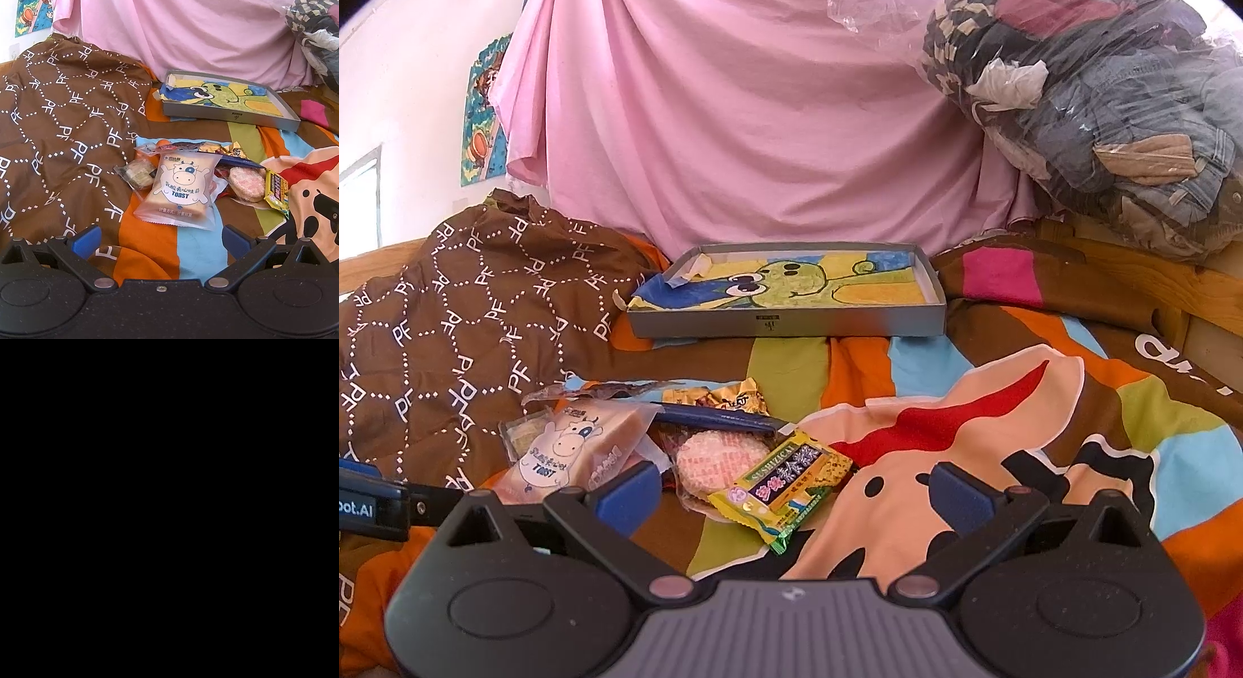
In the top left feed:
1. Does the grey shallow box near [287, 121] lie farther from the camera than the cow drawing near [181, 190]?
yes
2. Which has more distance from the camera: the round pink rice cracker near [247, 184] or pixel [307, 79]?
pixel [307, 79]
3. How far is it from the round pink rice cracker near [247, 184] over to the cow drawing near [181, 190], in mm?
119
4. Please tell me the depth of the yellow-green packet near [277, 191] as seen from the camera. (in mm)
289
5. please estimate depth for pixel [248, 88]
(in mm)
587
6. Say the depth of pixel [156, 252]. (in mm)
191
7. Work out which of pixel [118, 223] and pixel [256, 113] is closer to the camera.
pixel [118, 223]
